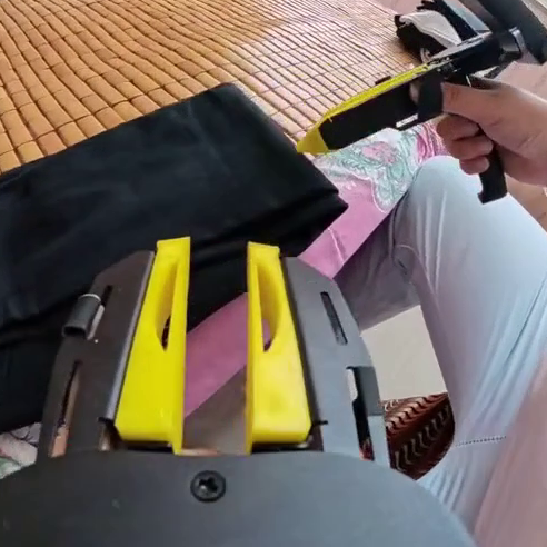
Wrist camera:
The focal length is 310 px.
In this picture, how far from the camera is the spot at (449, 235) (m)? No need to be exact.

0.41 m

what's the real distance the spot at (89, 239) to the spot at (218, 129)
Give it in m. No need to be exact.

0.19 m

Looking at this photo, would you say the spot at (89, 239) is nearer to the camera than the spot at (107, 33)?

yes

